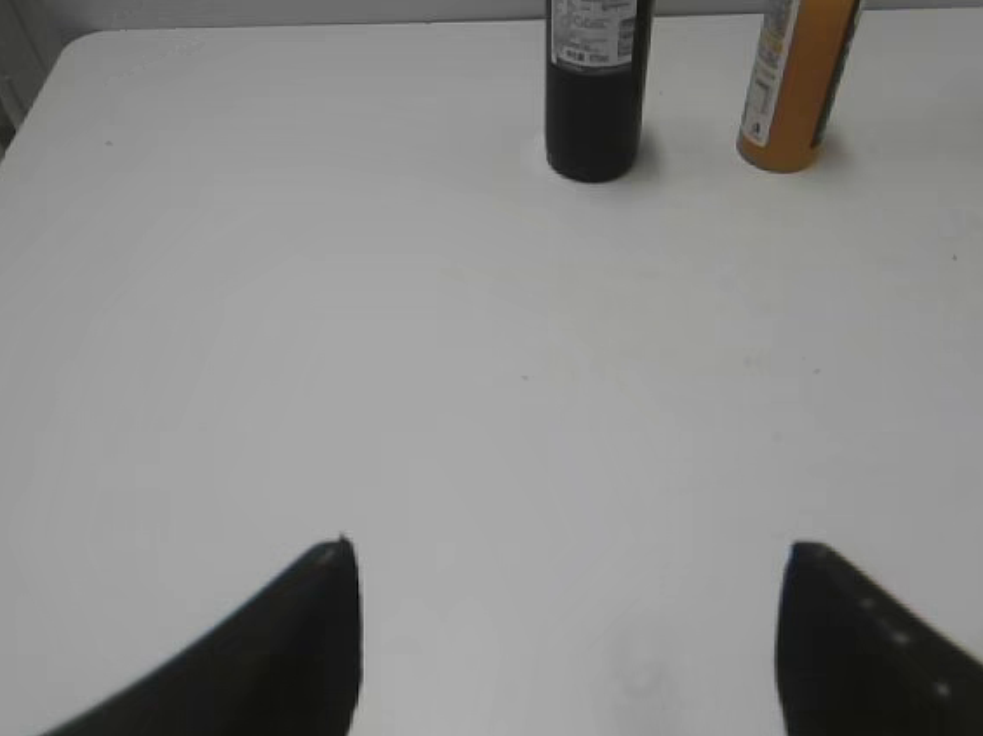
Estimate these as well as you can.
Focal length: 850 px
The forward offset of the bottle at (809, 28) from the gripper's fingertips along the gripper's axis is 15.4 inches.
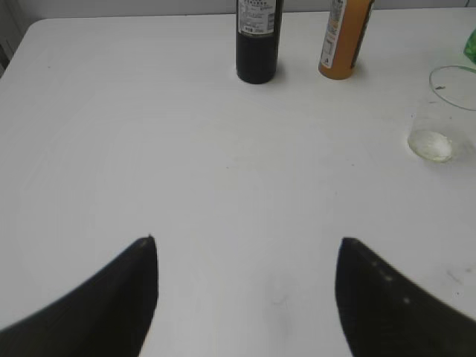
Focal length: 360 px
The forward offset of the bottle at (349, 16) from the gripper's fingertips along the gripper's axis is 15.4 inches.
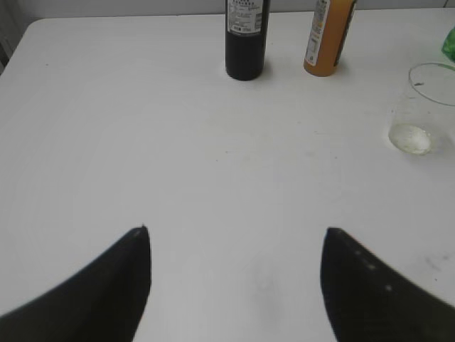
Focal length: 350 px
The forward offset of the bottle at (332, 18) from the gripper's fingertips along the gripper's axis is 15.5 inches.
